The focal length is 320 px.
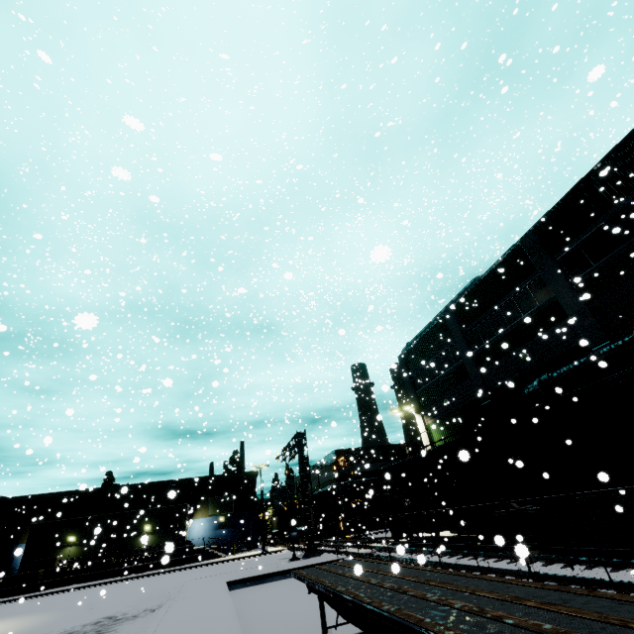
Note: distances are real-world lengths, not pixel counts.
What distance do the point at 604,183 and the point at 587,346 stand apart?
7944mm

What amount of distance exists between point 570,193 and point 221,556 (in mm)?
49088

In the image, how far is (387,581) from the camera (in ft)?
19.4

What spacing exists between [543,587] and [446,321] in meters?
23.2

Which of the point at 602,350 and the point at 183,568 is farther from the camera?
the point at 183,568

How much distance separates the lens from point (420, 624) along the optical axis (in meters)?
3.49

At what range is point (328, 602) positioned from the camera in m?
7.20

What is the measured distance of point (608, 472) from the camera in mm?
10492

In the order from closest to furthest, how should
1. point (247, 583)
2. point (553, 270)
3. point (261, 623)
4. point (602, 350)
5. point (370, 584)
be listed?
point (370, 584)
point (261, 623)
point (602, 350)
point (553, 270)
point (247, 583)

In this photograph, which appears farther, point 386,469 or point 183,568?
point 183,568

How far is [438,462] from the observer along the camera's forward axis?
18500 millimetres

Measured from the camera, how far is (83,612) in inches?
694

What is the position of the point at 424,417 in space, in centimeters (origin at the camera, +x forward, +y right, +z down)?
(2805, 951, 890)

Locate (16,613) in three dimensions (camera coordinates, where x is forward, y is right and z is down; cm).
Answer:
(2159, -2048, 2021)

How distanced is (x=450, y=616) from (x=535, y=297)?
63.7 ft

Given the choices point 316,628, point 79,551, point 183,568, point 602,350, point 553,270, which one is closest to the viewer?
point 316,628

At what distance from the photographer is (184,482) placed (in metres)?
49.7

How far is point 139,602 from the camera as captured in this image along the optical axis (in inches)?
706

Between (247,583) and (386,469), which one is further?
(386,469)

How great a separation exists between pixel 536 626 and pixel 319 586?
4.88m

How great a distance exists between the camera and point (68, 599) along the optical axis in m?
24.5

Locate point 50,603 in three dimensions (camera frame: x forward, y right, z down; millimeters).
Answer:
(23984, -20199, 21698)

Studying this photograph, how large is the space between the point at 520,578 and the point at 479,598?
25.5ft
